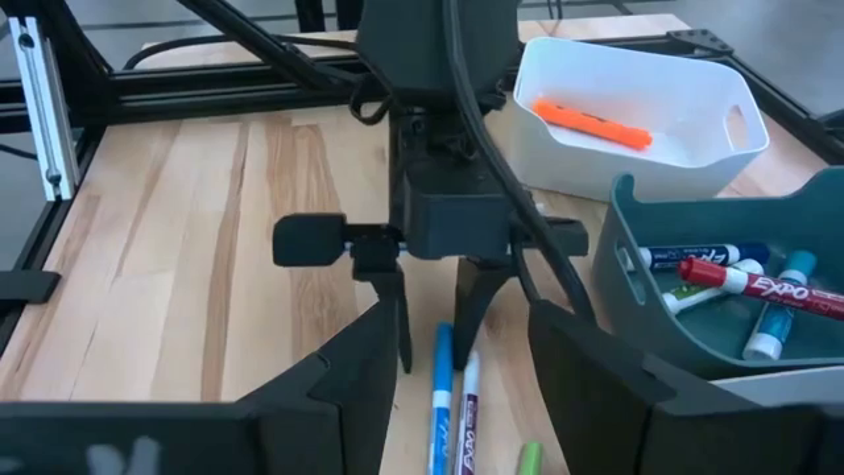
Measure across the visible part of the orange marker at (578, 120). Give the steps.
Real size ≈ 12.2 cm
Opposite edges: (533, 106), (650, 143)
Apparent size = √((650 − 533)² + (143 − 106)²) = 123 px
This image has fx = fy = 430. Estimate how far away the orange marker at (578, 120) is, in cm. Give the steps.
Depth = focal length × real size ÷ apparent size = 430 × 12.2 ÷ 123 = 42.7 cm
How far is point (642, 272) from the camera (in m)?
0.244
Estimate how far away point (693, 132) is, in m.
0.418
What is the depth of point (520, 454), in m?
0.248
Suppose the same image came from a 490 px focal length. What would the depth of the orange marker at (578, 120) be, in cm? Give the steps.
Depth = focal length × real size ÷ apparent size = 490 × 12.2 ÷ 123 = 48.6 cm
